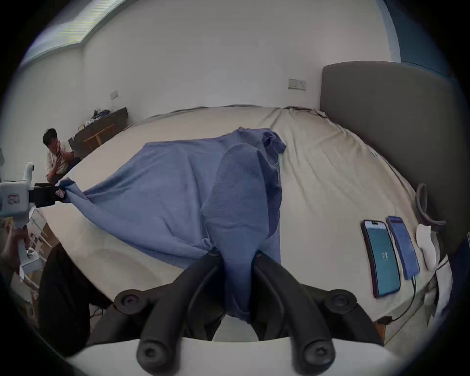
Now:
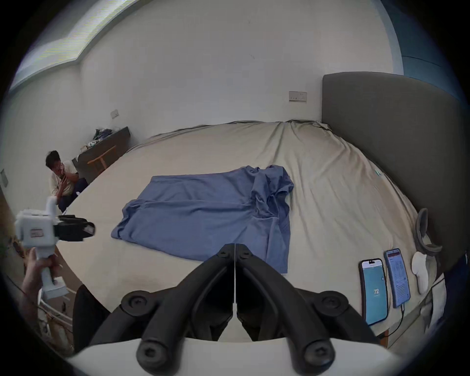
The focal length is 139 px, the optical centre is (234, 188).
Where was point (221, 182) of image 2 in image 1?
[212, 144]
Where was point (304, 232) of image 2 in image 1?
[299, 189]
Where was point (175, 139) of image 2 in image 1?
[171, 117]
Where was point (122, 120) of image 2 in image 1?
[121, 100]
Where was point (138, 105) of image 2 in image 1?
[138, 86]
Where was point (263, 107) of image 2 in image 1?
[262, 92]
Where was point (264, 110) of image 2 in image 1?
[263, 95]
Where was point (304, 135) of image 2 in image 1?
[301, 118]
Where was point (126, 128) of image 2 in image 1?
[124, 109]
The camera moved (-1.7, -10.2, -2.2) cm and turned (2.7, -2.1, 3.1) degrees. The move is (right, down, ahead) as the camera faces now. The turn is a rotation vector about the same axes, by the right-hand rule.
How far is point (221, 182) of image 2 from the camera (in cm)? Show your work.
Match in image 1: (212, 144)
Lens distortion: small
With the camera's turn undone = (212, 144) rotated by (-2.7, 2.1, -3.1) degrees = (215, 152)
Shift in y = 152 - 182 = -30 px
Pixels from centre = 152 - 188 = -36 px
Depth = (focal length × move down - pixels from centre × move ahead) / shift = (139 × (-10.2) - (-36) × (-2.2)) / (-30) = (-1417.8 - 79.2) / (-30) = -1497 / (-30) = 49.9 cm
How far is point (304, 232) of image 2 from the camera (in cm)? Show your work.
Match in image 1: (299, 189)
Lens distortion: too large to triangulate
Depth ≈ 30.4 cm
